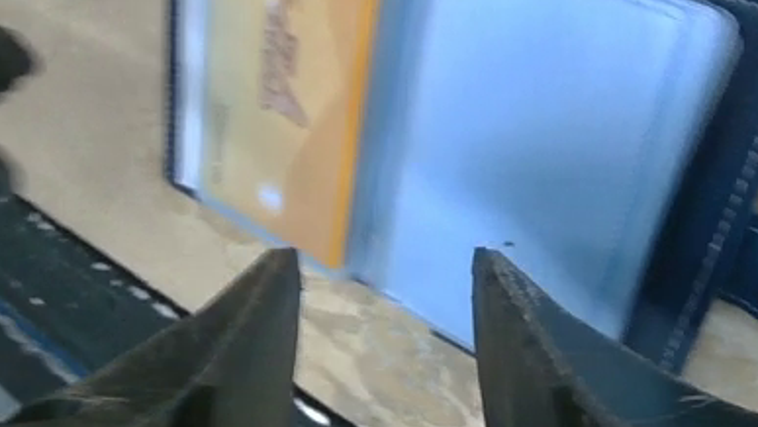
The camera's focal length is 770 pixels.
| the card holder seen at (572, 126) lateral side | right |
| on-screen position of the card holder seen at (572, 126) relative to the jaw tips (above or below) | above |
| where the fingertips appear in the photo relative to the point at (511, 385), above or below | above |
